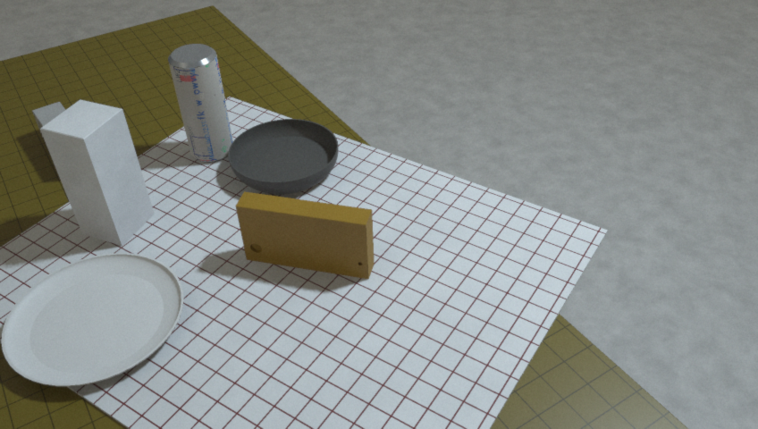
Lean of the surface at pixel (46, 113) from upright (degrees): 90 deg
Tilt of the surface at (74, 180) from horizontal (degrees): 90 deg
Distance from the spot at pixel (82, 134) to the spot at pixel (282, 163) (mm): 241 mm
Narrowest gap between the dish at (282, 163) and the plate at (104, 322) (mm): 139 mm
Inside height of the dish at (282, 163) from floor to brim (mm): 21 mm
